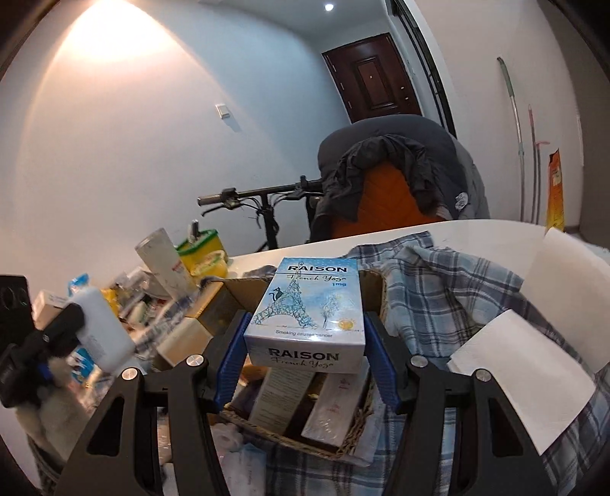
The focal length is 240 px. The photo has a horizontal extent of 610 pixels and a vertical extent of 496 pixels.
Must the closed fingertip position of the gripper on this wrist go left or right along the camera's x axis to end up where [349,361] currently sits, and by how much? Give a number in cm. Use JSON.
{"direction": "right", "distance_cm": 2.1}

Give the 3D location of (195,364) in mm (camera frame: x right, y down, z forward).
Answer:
(-41, 41, 75)

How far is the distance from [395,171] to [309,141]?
5.789 feet

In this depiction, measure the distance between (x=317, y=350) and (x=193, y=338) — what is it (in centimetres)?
15.3

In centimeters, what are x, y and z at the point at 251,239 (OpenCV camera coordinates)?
(-30.2, -8.5, 131.8)

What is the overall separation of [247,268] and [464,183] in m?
0.585

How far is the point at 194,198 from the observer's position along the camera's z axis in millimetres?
1005

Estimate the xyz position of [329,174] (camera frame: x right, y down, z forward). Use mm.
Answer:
(76, -236, 665)

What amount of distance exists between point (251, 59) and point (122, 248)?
1.721 meters

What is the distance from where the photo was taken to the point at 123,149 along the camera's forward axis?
2.217ft

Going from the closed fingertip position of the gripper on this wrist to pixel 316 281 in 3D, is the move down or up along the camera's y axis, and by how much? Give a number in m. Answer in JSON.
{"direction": "up", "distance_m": 0.021}

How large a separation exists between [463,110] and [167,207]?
5.093 feet

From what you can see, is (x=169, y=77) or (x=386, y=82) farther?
(x=386, y=82)

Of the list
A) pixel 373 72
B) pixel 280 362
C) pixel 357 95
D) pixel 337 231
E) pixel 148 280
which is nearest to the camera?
pixel 280 362

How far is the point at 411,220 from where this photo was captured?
1.950 feet

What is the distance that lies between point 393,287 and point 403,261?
2.22 inches

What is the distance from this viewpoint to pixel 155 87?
75.3 centimetres

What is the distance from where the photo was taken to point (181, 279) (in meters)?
0.464

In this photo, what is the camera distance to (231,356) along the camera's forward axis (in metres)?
0.086

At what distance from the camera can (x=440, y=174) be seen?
0.479m

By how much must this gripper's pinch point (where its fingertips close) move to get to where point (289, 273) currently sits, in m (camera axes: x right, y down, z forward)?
(-0.010, -0.025, 0.017)

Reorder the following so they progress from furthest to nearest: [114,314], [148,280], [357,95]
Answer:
[357,95] → [148,280] → [114,314]

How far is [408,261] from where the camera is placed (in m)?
0.293

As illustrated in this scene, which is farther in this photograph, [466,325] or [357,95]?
[357,95]

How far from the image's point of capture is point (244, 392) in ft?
0.586

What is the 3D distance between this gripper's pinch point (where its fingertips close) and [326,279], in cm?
2.8
